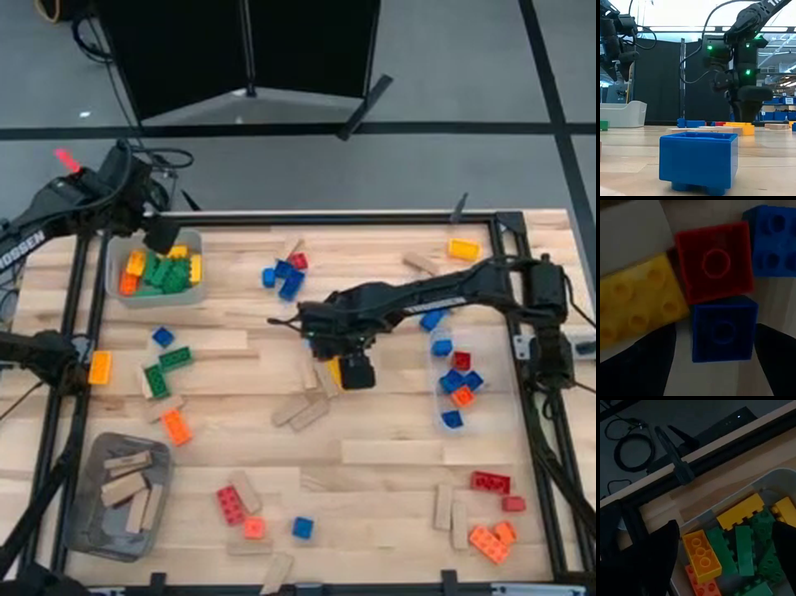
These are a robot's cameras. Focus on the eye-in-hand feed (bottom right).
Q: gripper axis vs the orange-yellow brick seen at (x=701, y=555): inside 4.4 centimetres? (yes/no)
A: no
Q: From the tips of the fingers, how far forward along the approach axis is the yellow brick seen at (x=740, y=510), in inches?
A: 4.6
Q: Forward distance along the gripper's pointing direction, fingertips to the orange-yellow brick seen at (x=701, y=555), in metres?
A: 0.088
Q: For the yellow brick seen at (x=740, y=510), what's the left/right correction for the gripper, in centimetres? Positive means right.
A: 2.6
